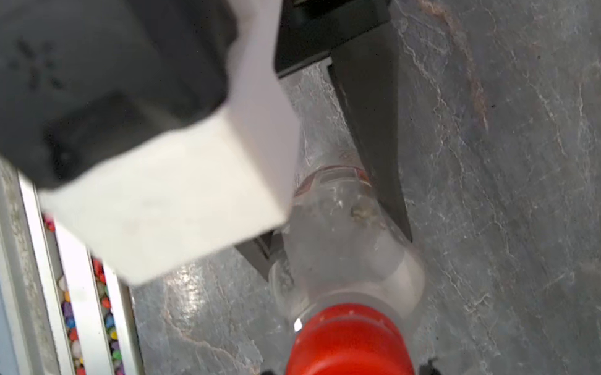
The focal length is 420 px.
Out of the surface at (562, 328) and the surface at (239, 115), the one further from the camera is the surface at (562, 328).
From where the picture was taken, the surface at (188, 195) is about six centimetres away.
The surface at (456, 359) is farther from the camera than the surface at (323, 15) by twenty-one centimetres.
